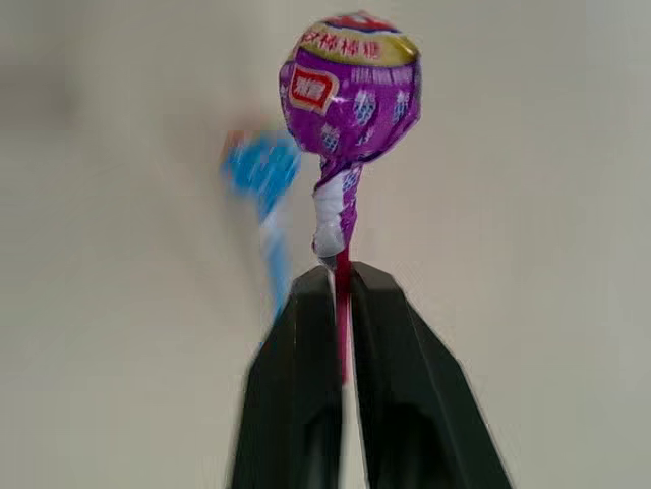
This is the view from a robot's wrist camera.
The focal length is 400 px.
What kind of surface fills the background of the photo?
A plain, pale surface

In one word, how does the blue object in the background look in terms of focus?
Blurry

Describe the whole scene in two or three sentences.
A dark two-fingered gripper holds a lollipop in a purple wrapper by its reddish stick. Behind it, a blurry blue object with a similar shape lies on a plain, pale surface.

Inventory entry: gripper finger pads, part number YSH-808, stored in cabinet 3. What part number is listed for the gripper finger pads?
YSH-808

The spot at pixel (417,108) — depth? Roughly is fine.
4 inches

The spot at pixel (387,29) — depth? Roughly is fine.
4 inches

Where along the depth axis is the spot at pixel (400,304), counting from the camera? Roughly is fine.
3 inches

